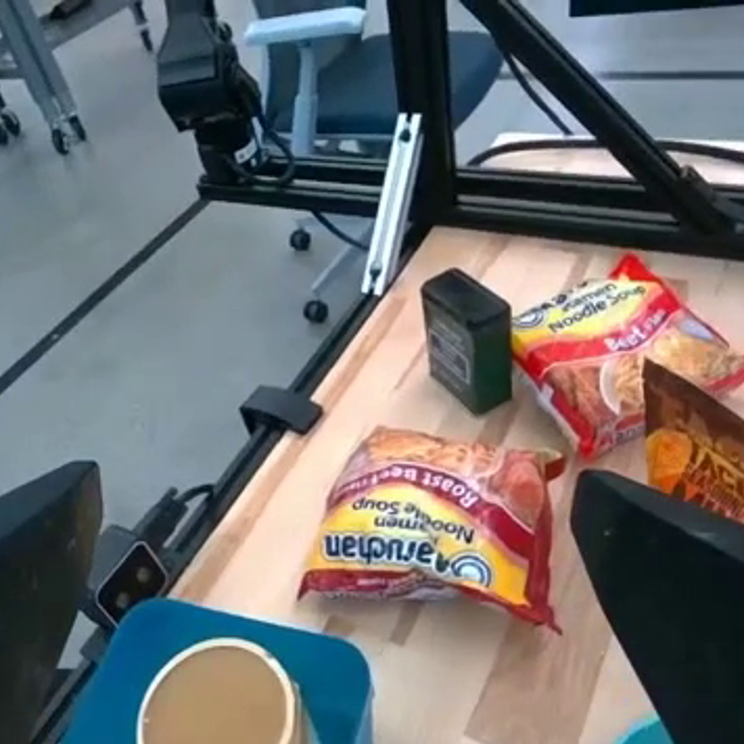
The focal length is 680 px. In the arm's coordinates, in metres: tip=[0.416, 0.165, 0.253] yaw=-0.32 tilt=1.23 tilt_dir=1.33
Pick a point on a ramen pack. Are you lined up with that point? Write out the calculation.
Ramen pack: at (615, 322)
Spot straight below the gripper: below the image
Gap right in the image ≈ 0.158 m
Gap up in the image ≈ 0.265 m
Image right, in the arm's axes = (cos(yaw), sin(yaw)) = (cos(-0.32), sin(-0.32)) = (0.949, -0.315)
Image up, in the arm's axes = (-sin(yaw), cos(yaw)) = (0.315, 0.949)
Move = gap right · image right + gap up · image up = 0.158 · (0.949, -0.315) + 0.265 · (0.315, 0.949) = (0.233, 0.202) m
Goal = tip + move = (0.416, 0.165) + (0.233, 0.202) = (0.649, 0.367) m
Length of the move = √(0.233² + 0.202²) = 0.308 m
Lined up (within 0.02 m)? 0.308 ≥ 0.02, so no
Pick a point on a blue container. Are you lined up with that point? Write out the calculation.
Blue container: at (168, 625)
Spot straight below the gripper: below the image
Gap right in the image ≈ -0.110 m
Gap up in the image ≈ 0.099 m
Image right, in the arm's axes = (cos(yaw), sin(yaw)) = (cos(-0.32), sin(-0.32)) = (0.949, -0.315)
Image up, in the arm's axes = (-sin(yaw), cos(yaw)) = (0.315, 0.949)
Move = gap right · image right + gap up · image up = -0.110 · (0.949, -0.315) + 0.099 · (0.315, 0.949) = (-0.073, 0.129) m
Goal = tip + move = (0.416, 0.165) + (-0.073, 0.129) = (0.343, 0.294) m
Length of the move = √((-0.073)² + 0.129²) = 0.148 m
Lined up (within 0.02 m)? 0.148 ≥ 0.02, so no
